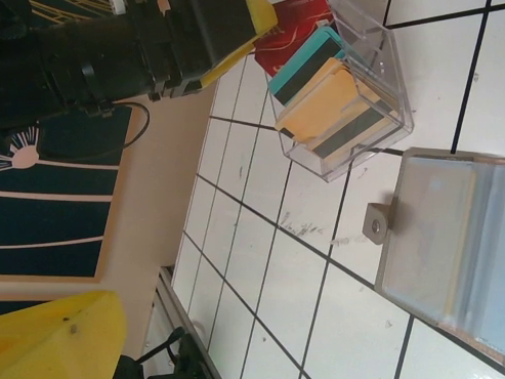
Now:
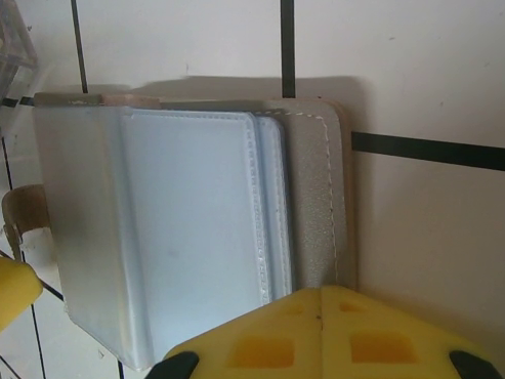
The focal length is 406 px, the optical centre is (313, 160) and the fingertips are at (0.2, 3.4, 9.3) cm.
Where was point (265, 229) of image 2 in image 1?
out of view
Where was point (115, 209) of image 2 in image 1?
[470, 223]
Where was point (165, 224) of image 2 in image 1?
out of view
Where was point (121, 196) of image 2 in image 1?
[480, 215]
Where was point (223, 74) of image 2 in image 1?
out of view
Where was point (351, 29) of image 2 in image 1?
out of view
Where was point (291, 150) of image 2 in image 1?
out of view
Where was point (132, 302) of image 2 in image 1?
[466, 281]
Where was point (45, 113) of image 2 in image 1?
[421, 161]
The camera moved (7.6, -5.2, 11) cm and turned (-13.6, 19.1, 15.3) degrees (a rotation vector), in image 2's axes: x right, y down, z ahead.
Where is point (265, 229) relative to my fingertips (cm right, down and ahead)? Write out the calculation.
Match in image 1: out of view, so can't triangulate
Depth by eye ~ 9.6 cm
Right of the camera = (x - centre x) * depth / focal length = (265 - 313) * 9.6 / 406 = -1.1 cm
Down from the camera = (y - centre y) * depth / focal length = (229 - 160) * 9.6 / 406 = 1.6 cm
Offset = (right, down, depth) - fingertips = (-1.1, 1.6, 9.6) - (0.2, 3.4, 9.3) = (-1.3, -1.8, 0.3) cm
Between the fingers? maybe
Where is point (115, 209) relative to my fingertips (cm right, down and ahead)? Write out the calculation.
Match in image 1: (470, 223)
Lens distortion: small
With the camera's turn undone = (470, 223) rotated by (13.6, -19.1, -15.3) degrees = (326, 102)
Parallax in x = 326 - 115 = 211 px
Pixels from centre = 326 - 313 = 13 px
Depth = (focal length * move right - pixels from centre * move ahead) / parallax = (406 * 7.6 - 13 * 11) / 211 = (3085.6 - 143) / 211 = 2942.6 / 211 = 13.9 cm
Right of the camera = (x - centre x) * depth / focal length = (115 - 313) * 13.9 / 406 = -6.8 cm
Down from the camera = (y - centre y) * depth / focal length = (209 - 160) * 13.9 / 406 = 1.7 cm
Offset = (right, down, depth) - fingertips = (-6.8, 1.7, 13.9) - (0.2, 3.4, 9.3) = (-7.0, -1.7, 4.6) cm
Between the fingers? no
